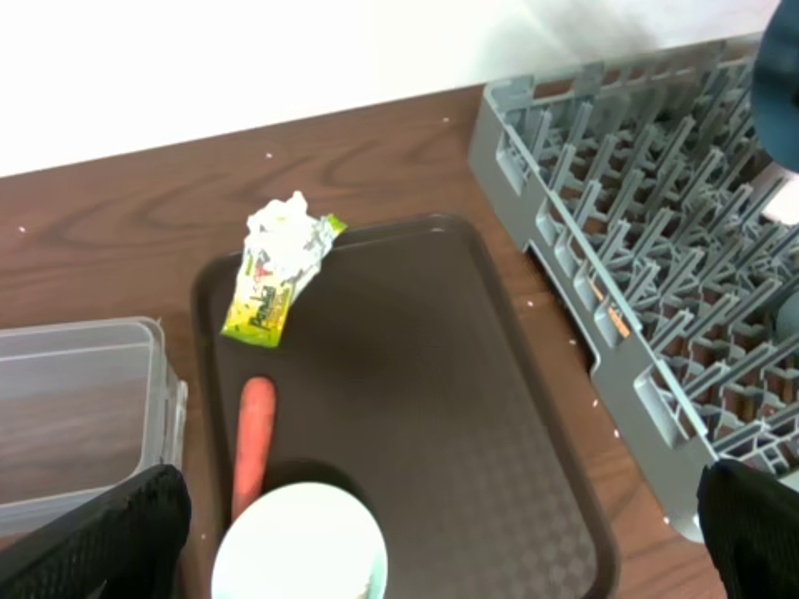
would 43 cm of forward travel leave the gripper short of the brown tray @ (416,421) Nope.
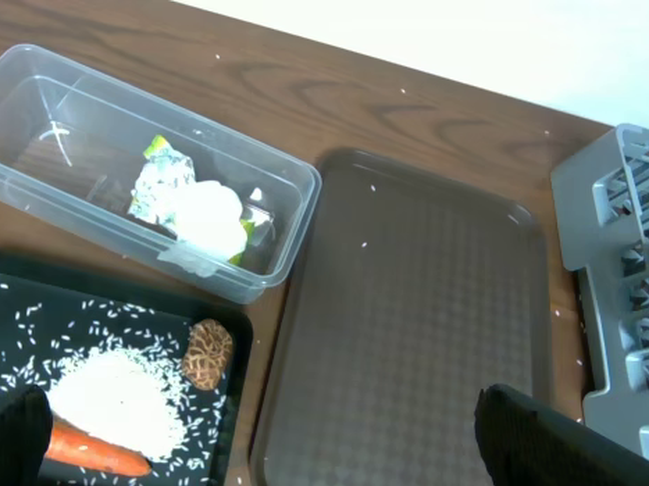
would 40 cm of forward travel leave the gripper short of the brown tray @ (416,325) Nope.
